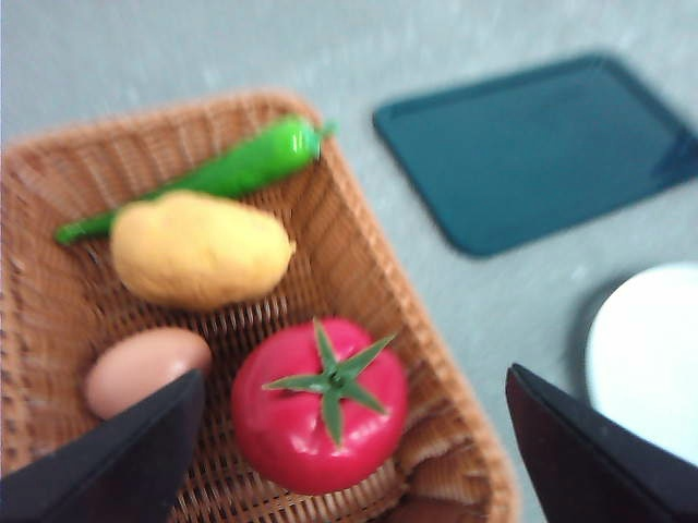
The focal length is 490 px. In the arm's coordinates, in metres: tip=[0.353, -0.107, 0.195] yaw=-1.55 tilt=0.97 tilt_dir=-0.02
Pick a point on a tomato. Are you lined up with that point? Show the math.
Tomato: at (320, 405)
Going straight down, the gripper lands at: (348, 473)
Offset right in the picture ≈ -0.012 m
Offset up in the picture ≈ 0.024 m
Picture right, in the arm's axes = (cos(yaw), sin(yaw)) = (cos(-1.55), sin(-1.55)) = (0.021, -1.000)
Picture up, in the arm's axes = (-sin(yaw), cos(yaw)) = (1.000, 0.021)
Move = offset right × picture right + offset up × picture up = -0.012 × (0.021, -1.000) + 0.024 × (1.000, 0.021) = (0.024, 0.013) m
Goal = tip + move = (0.353, -0.107) + (0.024, 0.013) = (0.377, -0.094) m
Distance to move = √(0.024² + 0.013²) = 0.027 m
Lined up (within 0.02 m)? 0.027 ≥ 0.02, so no
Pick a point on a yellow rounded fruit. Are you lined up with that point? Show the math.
Yellow rounded fruit: at (196, 248)
Going straight down, the gripper lands at: (348, 473)
Offset right in the picture ≈ -0.079 m
Offset up in the picture ≈ 0.106 m
Picture right, in the arm's axes = (cos(yaw), sin(yaw)) = (cos(-1.55), sin(-1.55)) = (0.021, -1.000)
Picture up, in the arm's axes = (-sin(yaw), cos(yaw)) = (1.000, 0.021)
Move = offset right × picture right + offset up × picture up = -0.079 × (0.021, -1.000) + 0.106 × (1.000, 0.021) = (0.104, 0.081) m
Goal = tip + move = (0.353, -0.107) + (0.104, 0.081) = (0.457, -0.026) m
Distance to move = √(0.104² + 0.081²) = 0.132 m
Lined up (within 0.02 m)? 0.132 ≥ 0.02, so no
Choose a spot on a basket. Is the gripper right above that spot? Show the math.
Basket: at (360, 251)
Going straight down, the gripper lands at: (348, 473)
Offset right in the picture ≈ 0.006 m
Offset up in the picture ≈ 0.118 m
Picture right, in the arm's axes = (cos(yaw), sin(yaw)) = (cos(-1.55), sin(-1.55)) = (0.021, -1.000)
Picture up, in the arm's axes = (-sin(yaw), cos(yaw)) = (1.000, 0.021)
Move = offset right × picture right + offset up × picture up = 0.006 × (0.021, -1.000) + 0.118 × (1.000, 0.021) = (0.118, -0.004) m
Goal = tip + move = (0.353, -0.107) + (0.118, -0.004) = (0.471, -0.111) m
Distance to move = √(0.118² + (-0.004)²) = 0.118 m
Lined up (within 0.02 m)? 0.118 ≥ 0.02, so no
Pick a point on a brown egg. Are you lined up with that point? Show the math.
Brown egg: at (142, 368)
Going straight down, the gripper lands at: (348, 473)
Offset right in the picture ≈ -0.099 m
Offset up in the picture ≈ 0.050 m
Picture right, in the arm's axes = (cos(yaw), sin(yaw)) = (cos(-1.55), sin(-1.55)) = (0.021, -1.000)
Picture up, in the arm's axes = (-sin(yaw), cos(yaw)) = (1.000, 0.021)
Move = offset right × picture right + offset up × picture up = -0.099 × (0.021, -1.000) + 0.050 × (1.000, 0.021) = (0.048, 0.100) m
Goal = tip + move = (0.353, -0.107) + (0.048, 0.100) = (0.401, -0.007) m
Distance to move = √(0.048² + 0.100²) = 0.111 m
Lined up (within 0.02 m)? 0.111 ≥ 0.02, so no
